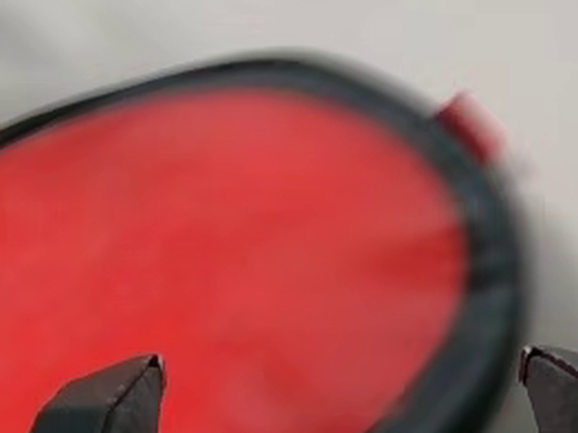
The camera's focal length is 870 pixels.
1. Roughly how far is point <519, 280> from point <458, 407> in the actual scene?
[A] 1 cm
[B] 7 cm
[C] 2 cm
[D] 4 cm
D
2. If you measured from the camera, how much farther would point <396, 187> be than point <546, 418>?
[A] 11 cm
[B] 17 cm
A
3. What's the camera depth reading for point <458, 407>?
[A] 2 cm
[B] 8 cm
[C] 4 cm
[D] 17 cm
D
